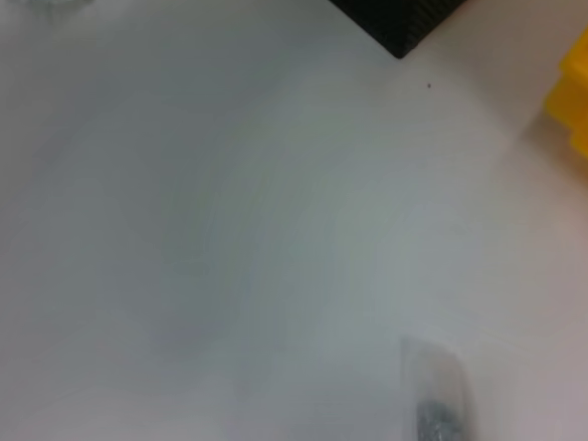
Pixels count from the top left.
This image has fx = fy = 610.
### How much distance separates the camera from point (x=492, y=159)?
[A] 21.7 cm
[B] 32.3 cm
A

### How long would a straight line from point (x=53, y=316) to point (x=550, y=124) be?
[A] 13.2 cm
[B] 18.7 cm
B

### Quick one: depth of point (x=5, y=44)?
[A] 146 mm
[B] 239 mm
B

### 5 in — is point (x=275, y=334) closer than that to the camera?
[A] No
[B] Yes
A

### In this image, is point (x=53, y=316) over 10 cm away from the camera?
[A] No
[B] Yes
B

